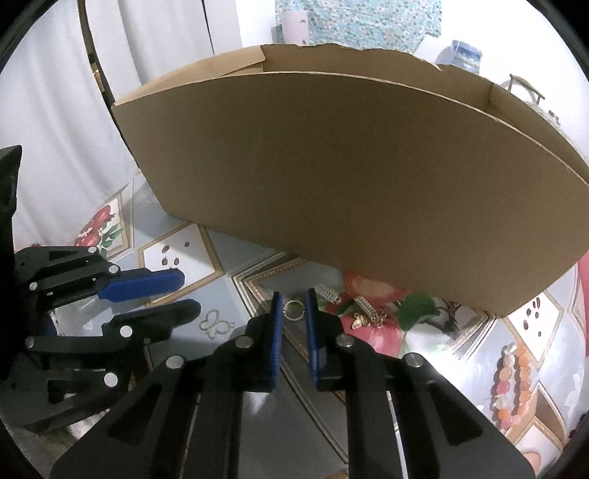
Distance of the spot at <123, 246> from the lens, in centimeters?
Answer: I'd say 17.4 cm.
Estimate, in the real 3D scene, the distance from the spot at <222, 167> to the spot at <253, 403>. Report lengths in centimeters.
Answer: ~12.4 cm
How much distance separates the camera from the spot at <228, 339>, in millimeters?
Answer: About 121 mm from the camera.
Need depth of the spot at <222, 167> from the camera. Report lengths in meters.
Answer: It's 0.104 m away.
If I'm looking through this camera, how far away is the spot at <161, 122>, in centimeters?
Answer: Depth: 9.0 cm.
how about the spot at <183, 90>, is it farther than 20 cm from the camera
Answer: No
